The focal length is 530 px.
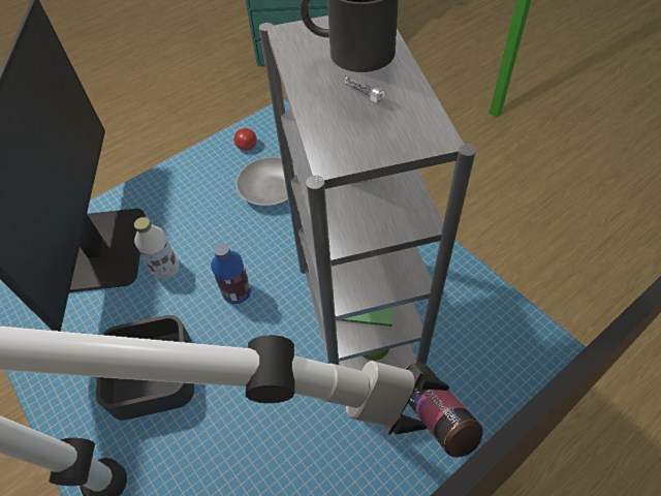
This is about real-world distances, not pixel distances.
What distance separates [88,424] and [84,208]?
441 mm

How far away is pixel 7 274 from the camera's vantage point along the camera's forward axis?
2.720 ft

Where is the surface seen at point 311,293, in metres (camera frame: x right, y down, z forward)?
(-0.040, 0.096, 1.113)

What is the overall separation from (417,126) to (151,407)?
71.2 centimetres

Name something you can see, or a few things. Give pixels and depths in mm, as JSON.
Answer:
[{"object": "bottle", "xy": [155, 249], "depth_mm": 1088}, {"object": "monitor", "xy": [54, 181], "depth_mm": 1011}, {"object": "bowl", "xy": [262, 182], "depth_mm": 1322}]

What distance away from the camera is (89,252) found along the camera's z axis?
1186mm

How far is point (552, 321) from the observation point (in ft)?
3.491

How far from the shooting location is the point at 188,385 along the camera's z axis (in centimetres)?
97.9

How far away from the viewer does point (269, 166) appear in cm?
133.7

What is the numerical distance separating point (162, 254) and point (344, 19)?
69.2cm

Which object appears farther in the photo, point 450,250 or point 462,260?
point 462,260

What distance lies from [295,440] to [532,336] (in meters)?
0.498

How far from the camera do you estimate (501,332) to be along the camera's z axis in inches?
41.57

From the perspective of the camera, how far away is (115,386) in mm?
1023

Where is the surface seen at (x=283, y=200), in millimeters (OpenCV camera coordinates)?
(-110, -110, 1245)

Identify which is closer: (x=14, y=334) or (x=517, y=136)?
(x=14, y=334)

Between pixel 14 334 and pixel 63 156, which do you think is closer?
pixel 14 334

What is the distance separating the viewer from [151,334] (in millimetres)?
1070
